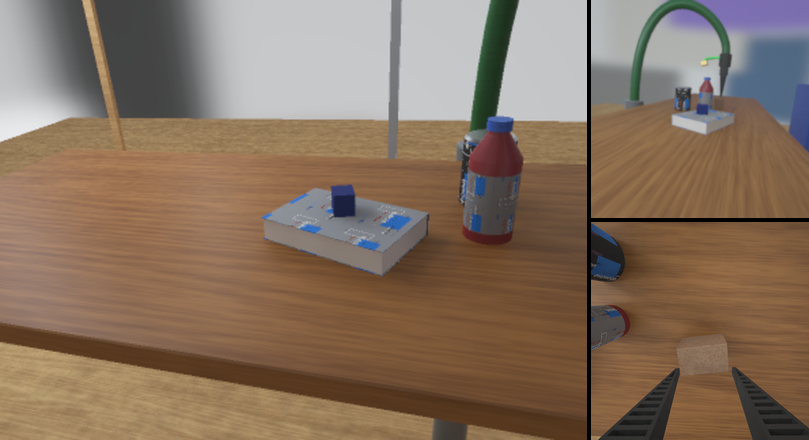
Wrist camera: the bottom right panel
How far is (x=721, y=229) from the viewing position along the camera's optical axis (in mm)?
185

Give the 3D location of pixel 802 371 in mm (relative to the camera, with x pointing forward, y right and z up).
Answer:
(244, 215, -85)

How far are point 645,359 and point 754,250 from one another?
285 millimetres

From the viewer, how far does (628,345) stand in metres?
0.244

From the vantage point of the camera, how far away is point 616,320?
0.197 meters

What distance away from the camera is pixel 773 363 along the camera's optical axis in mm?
242

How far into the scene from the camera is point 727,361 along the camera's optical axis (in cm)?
18.5

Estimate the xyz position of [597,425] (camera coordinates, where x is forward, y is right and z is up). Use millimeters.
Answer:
(307, -260, -242)

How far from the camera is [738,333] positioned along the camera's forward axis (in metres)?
0.228

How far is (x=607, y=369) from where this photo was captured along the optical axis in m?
0.262

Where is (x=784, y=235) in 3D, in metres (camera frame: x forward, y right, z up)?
(0.183, 0.132, 0.149)

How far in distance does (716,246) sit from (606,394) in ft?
1.264

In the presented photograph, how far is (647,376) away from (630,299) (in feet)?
0.542

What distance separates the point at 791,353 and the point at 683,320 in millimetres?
224

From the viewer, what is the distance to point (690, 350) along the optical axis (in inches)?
7.19

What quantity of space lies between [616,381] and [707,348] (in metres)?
0.231

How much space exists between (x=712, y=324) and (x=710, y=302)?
0.136ft

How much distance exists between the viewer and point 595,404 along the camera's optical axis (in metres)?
0.289
